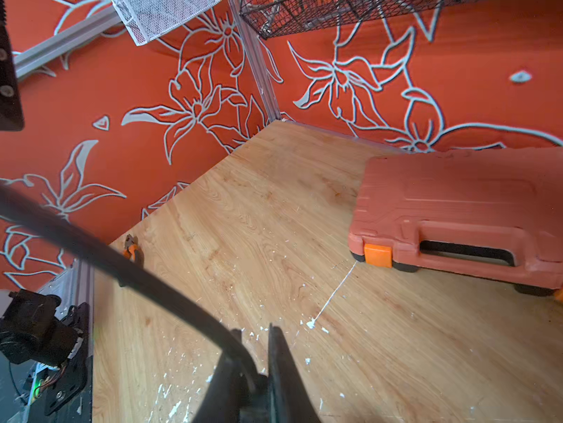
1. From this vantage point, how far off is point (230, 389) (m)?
0.065 meters
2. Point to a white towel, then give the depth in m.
No white towel in view, so I can't say.
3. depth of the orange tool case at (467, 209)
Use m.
0.333 meters
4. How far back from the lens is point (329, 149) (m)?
0.619 meters
